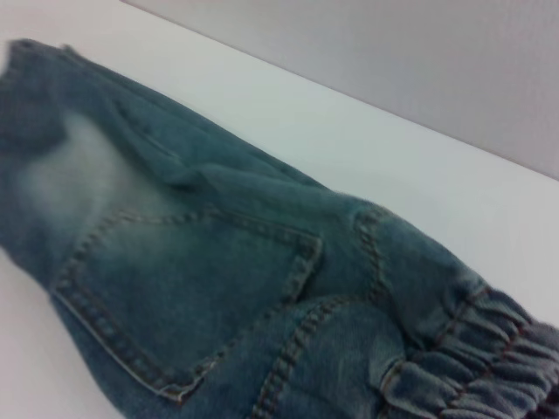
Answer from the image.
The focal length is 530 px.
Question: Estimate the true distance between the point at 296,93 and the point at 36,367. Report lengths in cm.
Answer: It comes to 27.3 cm.

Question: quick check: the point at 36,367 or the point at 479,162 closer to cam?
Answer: The point at 36,367 sits closer.

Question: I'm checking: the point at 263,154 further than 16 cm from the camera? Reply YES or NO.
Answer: YES

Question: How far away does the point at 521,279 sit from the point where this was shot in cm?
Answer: Maybe 31.3 cm.

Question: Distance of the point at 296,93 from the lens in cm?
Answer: The depth is 43.6 cm.

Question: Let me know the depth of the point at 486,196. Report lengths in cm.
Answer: Looks like 35.1 cm.

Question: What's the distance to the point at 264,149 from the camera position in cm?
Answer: 39.9 cm or so.

